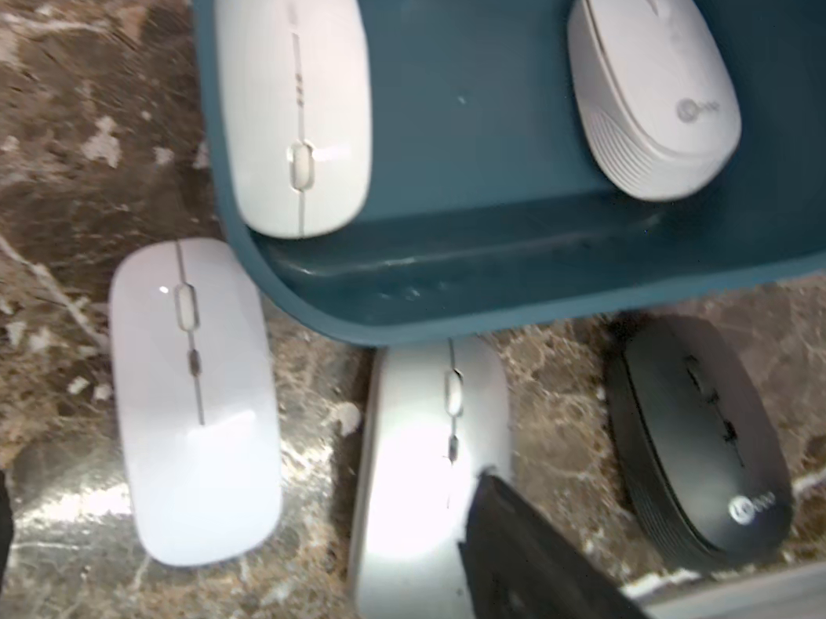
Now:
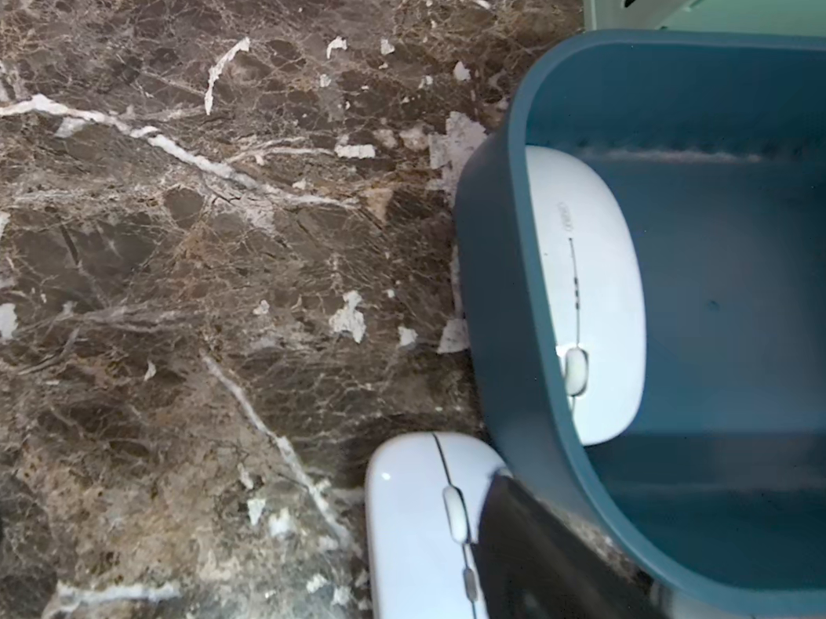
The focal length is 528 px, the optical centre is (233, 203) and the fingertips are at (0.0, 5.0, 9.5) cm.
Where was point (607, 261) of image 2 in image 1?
[335, 55]
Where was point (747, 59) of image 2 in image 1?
out of view
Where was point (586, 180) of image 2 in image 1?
out of view
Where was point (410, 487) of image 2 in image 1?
[146, 291]
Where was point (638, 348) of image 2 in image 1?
[365, 138]
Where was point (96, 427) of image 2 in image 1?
out of view
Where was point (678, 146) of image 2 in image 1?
out of view
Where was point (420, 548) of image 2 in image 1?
[150, 340]
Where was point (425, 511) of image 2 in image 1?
[157, 309]
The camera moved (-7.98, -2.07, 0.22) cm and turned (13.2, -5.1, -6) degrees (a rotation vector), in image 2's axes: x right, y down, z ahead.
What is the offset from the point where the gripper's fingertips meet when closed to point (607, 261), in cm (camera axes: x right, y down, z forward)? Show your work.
In image 1: (335, 55)
Lens distortion: small
Corrected for the turn = (335, 55) rotated by (-13.2, 5.1, 6) degrees = (389, 192)
Shift in x = 389 - 607 = -218 px
Pixels from centre = 389 - 233 = 156 px
Depth = (focal length × move right - pixels from centre × move ahead) / shift = (528 × (-7.98) - 156 × 0.22) / (-218) = (-4213.44 - 34.32) / (-218) = -4247.76 / (-218) = 19.5 cm
Right of the camera = (x - centre x) × depth / focal length = (607 - 233) × 19.5 / 528 = 13.8 cm
Down from the camera = (y - centre y) × depth / focal length = (261 - 203) × 19.5 / 528 = 2.1 cm
From the fingertips = (right, down, depth) - fingertips = (13.8, 2.1, 19.5) - (0.0, 5.0, 9.5) = (13.8, -2.9, 10.0) cm
Between the fingers? no
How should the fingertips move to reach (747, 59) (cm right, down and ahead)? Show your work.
In image 1: out of view, so can't triangulate
Depth by eye ≈ 19.1 cm
Right of the camera ≈ 18.7 cm
Down from the camera ≈ -4.9 cm
From the fingertips = (right, down, depth) - fingertips = (18.7, -4.9, 19.1) - (0.0, 5.0, 9.5) = (18.7, -9.9, 9.6) cm
Between the fingers? no
